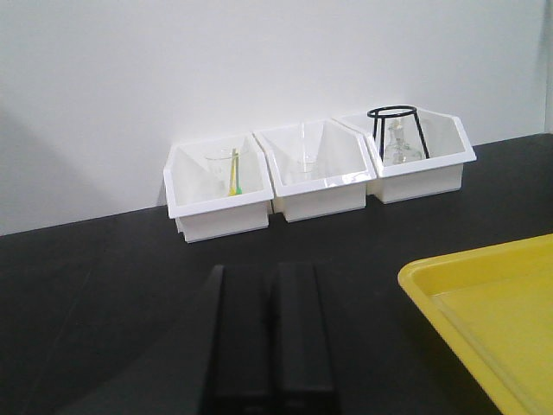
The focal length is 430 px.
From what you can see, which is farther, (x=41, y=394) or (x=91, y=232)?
(x=91, y=232)

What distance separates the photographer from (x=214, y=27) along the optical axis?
75.5 cm

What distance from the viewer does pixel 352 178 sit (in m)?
0.638

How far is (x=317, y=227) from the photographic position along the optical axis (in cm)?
63.3

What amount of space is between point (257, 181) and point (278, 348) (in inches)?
22.55

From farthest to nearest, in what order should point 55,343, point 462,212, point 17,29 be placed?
point 17,29 > point 462,212 > point 55,343

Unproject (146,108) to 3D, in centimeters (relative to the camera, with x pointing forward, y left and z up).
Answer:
(77.7, 22.1, 14.9)

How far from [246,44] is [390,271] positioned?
48.7cm

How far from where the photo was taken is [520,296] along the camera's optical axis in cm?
41.7

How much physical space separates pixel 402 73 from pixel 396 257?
0.454 m

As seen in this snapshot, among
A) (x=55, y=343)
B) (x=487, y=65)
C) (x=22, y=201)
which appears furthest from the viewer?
(x=487, y=65)

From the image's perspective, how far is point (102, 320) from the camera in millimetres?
487

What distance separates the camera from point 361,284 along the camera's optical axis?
0.478 meters

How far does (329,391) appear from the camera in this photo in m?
0.069

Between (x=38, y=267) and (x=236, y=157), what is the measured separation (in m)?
0.343

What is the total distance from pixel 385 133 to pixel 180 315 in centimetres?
45.8

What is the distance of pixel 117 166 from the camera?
0.800 meters

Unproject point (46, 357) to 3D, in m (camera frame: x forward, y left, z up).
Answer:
(0.436, 0.225, -0.170)

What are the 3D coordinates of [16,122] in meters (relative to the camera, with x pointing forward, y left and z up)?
(0.749, 0.438, 0.119)

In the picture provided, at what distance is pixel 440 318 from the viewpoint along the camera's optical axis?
1.176 feet

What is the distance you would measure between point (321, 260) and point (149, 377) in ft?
1.591

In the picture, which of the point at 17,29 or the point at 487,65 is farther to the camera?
the point at 487,65
